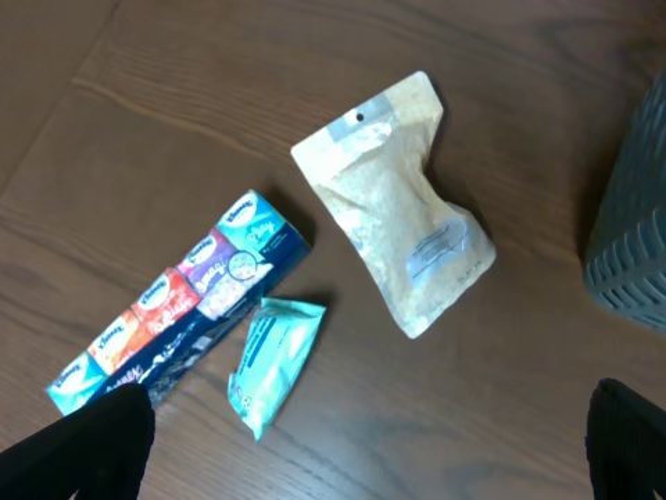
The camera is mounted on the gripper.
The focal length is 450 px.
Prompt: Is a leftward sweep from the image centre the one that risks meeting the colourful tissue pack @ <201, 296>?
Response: Yes.

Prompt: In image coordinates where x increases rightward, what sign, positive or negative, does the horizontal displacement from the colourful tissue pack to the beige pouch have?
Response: Positive.

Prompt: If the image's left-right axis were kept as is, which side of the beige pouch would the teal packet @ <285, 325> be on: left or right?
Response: Left.

